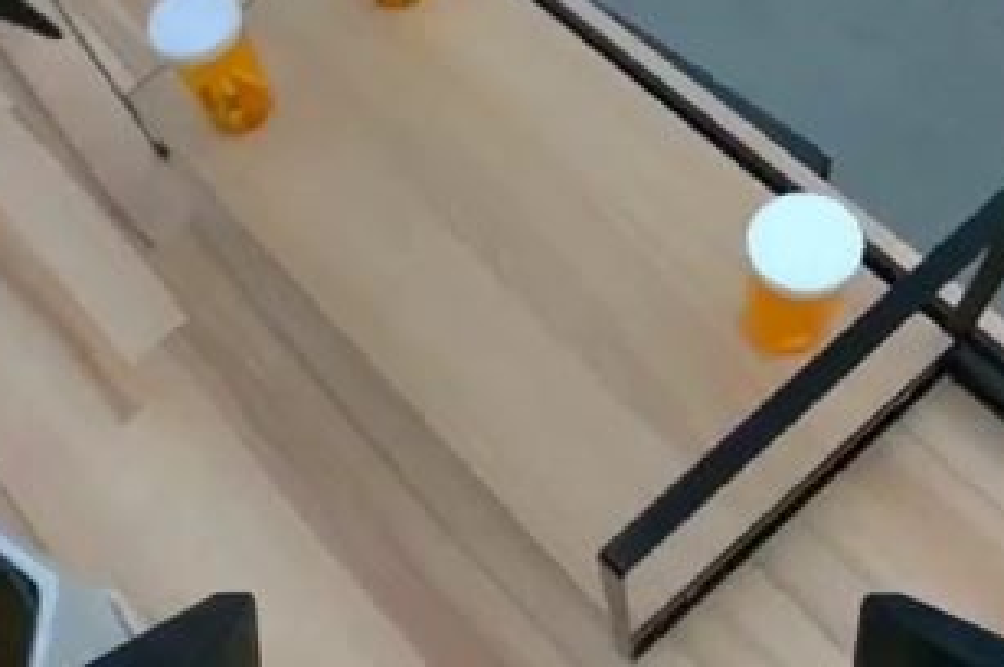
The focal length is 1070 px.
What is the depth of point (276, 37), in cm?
58.4
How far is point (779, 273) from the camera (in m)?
0.417
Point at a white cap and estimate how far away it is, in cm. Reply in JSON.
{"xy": [809, 230], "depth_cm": 42.1}
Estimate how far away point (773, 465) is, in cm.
46.3
